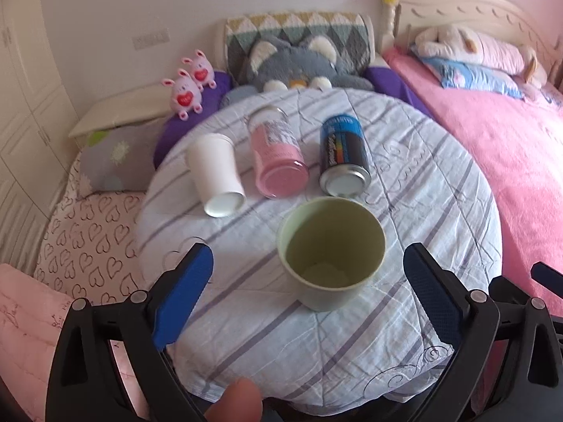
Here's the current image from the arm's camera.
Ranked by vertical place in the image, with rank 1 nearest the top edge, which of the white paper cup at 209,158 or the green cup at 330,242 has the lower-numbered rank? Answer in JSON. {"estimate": "the white paper cup"}
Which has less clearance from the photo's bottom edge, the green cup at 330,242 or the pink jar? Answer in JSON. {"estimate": "the green cup"}
